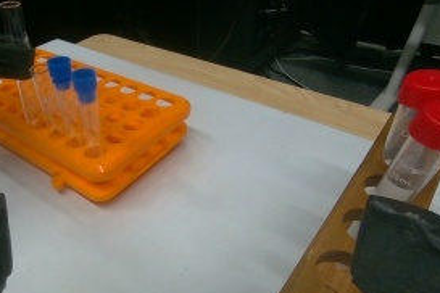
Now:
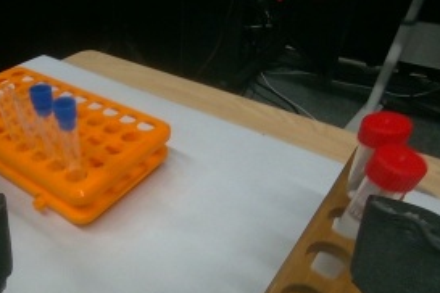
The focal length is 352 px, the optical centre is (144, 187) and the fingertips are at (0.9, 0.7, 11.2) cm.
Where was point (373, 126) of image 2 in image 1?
[416, 83]
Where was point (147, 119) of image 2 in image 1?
[165, 96]
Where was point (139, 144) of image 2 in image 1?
[158, 120]
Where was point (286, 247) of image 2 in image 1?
[314, 224]
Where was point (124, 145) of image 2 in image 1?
[143, 122]
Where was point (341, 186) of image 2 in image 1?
[377, 153]
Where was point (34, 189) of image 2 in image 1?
[52, 167]
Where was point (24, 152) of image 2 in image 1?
[42, 130]
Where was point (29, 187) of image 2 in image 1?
[47, 166]
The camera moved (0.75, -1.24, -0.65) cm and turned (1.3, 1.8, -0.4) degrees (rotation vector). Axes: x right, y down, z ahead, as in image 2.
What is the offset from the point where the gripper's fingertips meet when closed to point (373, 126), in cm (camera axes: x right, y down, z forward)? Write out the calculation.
Same point in image 1: (416, 83)
Lens distortion: small
Corrected for the turn = (416, 83) rotated by (-1.3, -1.8, 0.4) degrees = (398, 96)
Parallax in y = 96 - 126 = -30 px
Pixels from centre = 96 - 187 = -91 px
Depth = (focal length × move down - pixels from centre × move ahead) / parallax = (352 × (-1.24) - (-91) × (-0.65)) / (-30) = (-436.48 - 59.15) / (-30) = -495.63 / (-30) = 16.5 cm
Right of the camera = (x - centre x) × depth / focal length = (373 - 144) × 16.5 / 352 = 10.7 cm
Down from the camera = (y - centre y) × depth / focal length = (126 - 187) × 16.5 / 352 = -2.9 cm
Offset = (right, down, depth) - fingertips = (10.7, -2.9, 16.5) - (0.9, 0.7, 11.2) = (9.8, -3.6, 5.3) cm
Between the fingers? no
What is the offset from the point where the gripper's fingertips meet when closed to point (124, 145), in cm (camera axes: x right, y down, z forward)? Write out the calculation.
Same point in image 1: (143, 122)
Lens distortion: small
Corrected for the turn = (143, 122) rotated by (-1.3, -1.8, 0.4) degrees = (132, 130)
Parallax in y = 130 - 145 = -15 px
Pixels from centre = 130 - 187 = -57 px
Depth = (focal length × move down - pixels from centre × move ahead) / parallax = (352 × (-1.24) - (-57) × (-0.65)) / (-15) = (-436.48 - 37.05) / (-15) = -473.53 / (-15) = 31.6 cm
Right of the camera = (x - centre x) × depth / focal length = (124 - 144) × 31.6 / 352 = -1.8 cm
Down from the camera = (y - centre y) × depth / focal length = (145 - 187) × 31.6 / 352 = -3.8 cm
Offset = (right, down, depth) - fingertips = (-1.8, -3.8, 31.6) - (0.9, 0.7, 11.2) = (-2.7, -4.5, 20.4) cm
Between the fingers? no
